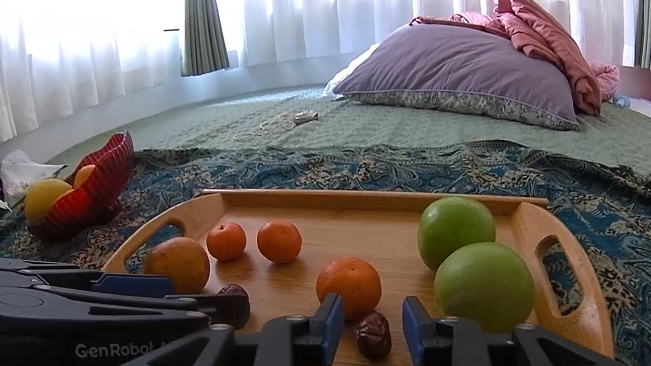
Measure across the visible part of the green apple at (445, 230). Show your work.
Real size: about 5.3 cm
Endpoints: (418, 244), (487, 209)
Size in the image = sqrt((487 - 418)^2 + (244 - 209)^2) = 77 px
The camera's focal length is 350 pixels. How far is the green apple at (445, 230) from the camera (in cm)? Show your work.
Distance = focal length * real size / size in the image = 350 * 5.3 / 77 = 24.1 cm
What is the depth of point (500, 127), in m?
0.71
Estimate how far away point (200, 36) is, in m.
1.36
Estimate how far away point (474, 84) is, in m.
0.78
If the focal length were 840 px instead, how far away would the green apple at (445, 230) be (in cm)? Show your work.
Distance = focal length * real size / size in the image = 840 * 5.3 / 77 = 57.8 cm
